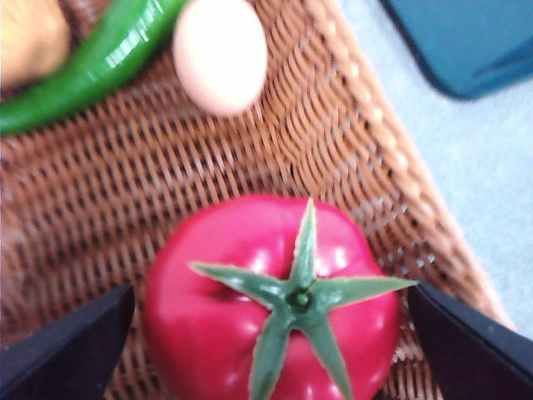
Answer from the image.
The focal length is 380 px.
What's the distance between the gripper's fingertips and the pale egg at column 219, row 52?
It measures 0.106 meters.
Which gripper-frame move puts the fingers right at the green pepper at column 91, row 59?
The move is 0.085 meters to the left, 0.070 meters up and 0.082 meters forward.
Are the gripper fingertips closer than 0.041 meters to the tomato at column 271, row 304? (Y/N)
Y.
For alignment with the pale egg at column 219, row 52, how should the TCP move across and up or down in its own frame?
To center the pale egg at column 219, row 52 on the tool axis, the gripper moves 0.024 meters to the left and 0.074 meters up.
